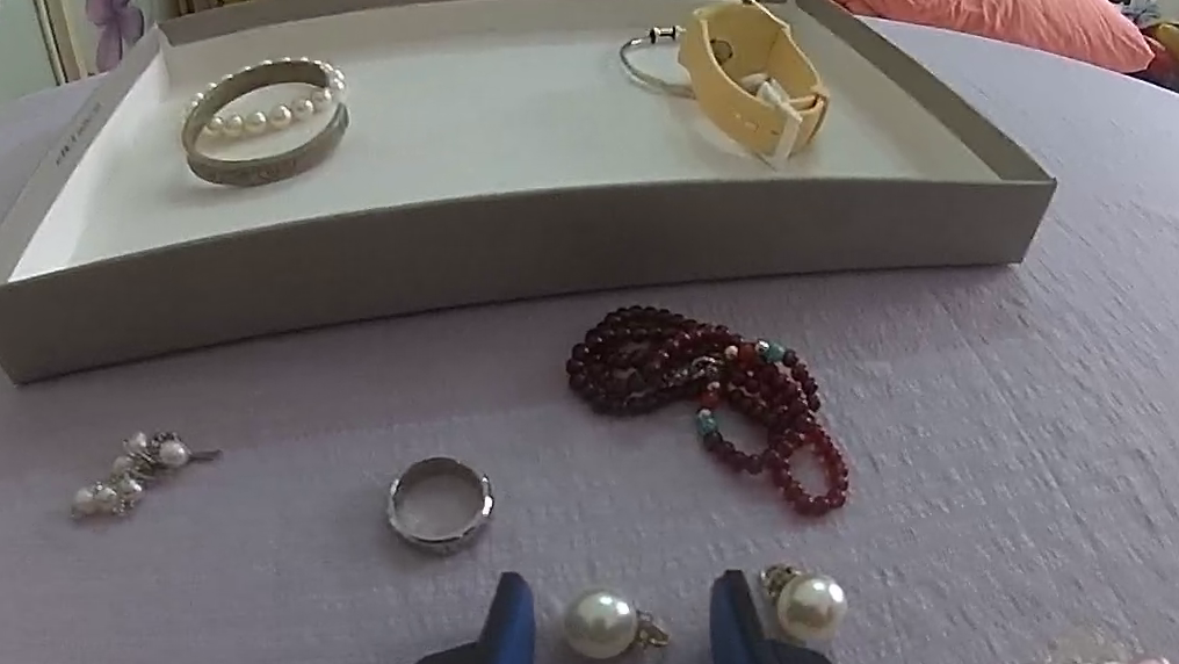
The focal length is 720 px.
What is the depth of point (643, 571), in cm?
13.8
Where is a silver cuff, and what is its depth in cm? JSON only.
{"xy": [301, 69], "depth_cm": 23.9}
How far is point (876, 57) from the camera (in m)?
0.272
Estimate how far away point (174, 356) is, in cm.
16.1
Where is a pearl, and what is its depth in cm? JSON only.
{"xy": [598, 625], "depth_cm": 12.1}
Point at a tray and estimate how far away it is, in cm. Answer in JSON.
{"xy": [500, 164], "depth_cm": 22.5}
